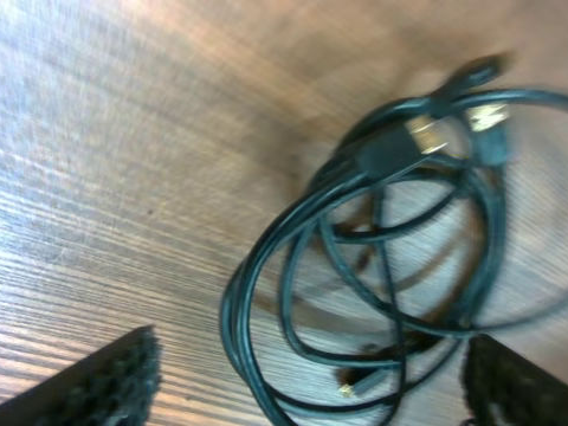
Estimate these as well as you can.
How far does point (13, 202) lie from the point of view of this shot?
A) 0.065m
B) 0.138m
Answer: B
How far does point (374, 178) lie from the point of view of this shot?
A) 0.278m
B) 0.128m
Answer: B
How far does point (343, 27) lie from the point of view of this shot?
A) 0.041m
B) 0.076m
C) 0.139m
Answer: C
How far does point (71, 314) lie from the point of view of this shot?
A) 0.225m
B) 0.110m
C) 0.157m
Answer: C
